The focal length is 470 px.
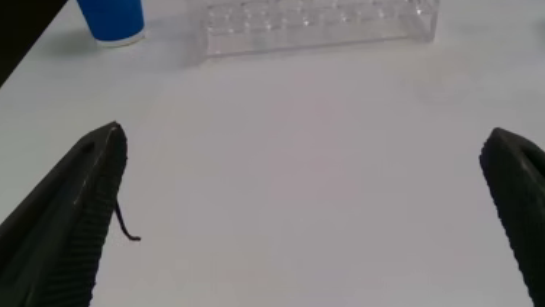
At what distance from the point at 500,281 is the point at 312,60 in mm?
270

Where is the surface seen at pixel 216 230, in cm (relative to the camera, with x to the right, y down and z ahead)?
(-3.5, 4.9, 29.6)

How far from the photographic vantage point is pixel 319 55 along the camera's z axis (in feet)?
1.507

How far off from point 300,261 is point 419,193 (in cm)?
9.5

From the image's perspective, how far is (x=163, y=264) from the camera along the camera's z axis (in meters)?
0.279

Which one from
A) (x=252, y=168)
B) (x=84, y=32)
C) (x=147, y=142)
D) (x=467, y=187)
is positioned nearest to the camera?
(x=467, y=187)

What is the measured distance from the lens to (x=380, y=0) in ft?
1.478

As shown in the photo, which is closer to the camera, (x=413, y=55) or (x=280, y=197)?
(x=280, y=197)

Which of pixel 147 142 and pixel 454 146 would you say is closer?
pixel 454 146

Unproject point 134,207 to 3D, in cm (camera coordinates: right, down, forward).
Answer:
(-9.5, 3.7, 31.8)

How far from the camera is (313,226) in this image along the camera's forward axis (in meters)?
0.294

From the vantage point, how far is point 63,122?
0.405 metres

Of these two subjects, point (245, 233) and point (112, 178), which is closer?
point (112, 178)

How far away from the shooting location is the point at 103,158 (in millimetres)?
102

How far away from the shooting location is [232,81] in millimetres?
436

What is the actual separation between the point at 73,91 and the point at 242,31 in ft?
0.571

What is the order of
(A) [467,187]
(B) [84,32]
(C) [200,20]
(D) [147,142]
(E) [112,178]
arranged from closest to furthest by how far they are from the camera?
(E) [112,178] < (A) [467,187] < (D) [147,142] < (C) [200,20] < (B) [84,32]

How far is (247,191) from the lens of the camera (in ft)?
1.055

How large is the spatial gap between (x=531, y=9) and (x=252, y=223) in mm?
404

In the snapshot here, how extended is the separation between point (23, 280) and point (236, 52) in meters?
0.423

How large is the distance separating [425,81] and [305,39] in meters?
0.126

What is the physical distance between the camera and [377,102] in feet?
1.290

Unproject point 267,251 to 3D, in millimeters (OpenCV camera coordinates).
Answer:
(-3, 59, 282)
